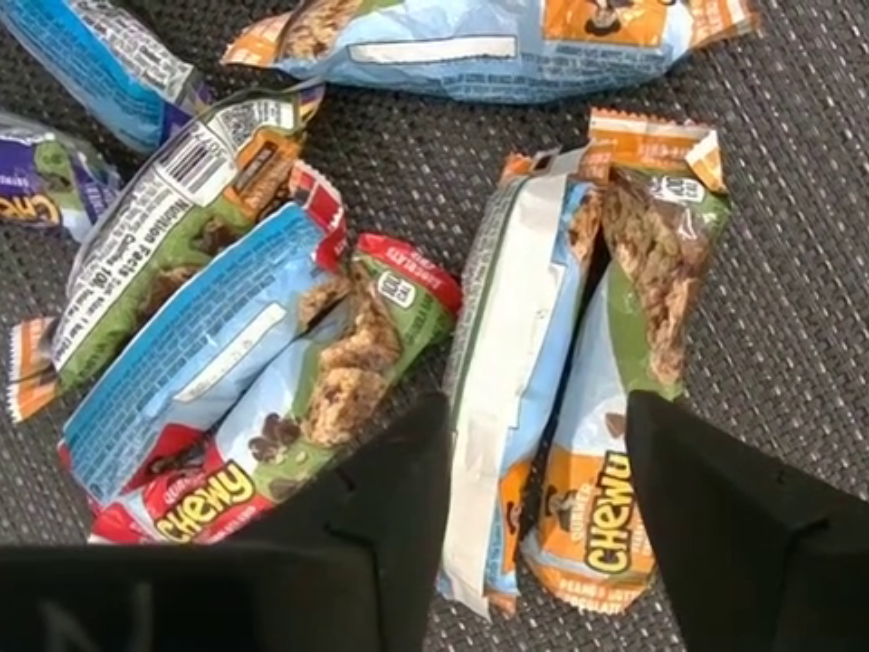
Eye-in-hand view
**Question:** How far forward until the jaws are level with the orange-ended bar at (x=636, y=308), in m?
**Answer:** 0.045m.

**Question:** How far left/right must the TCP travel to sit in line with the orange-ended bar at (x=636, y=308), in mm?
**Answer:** Right: 25mm.

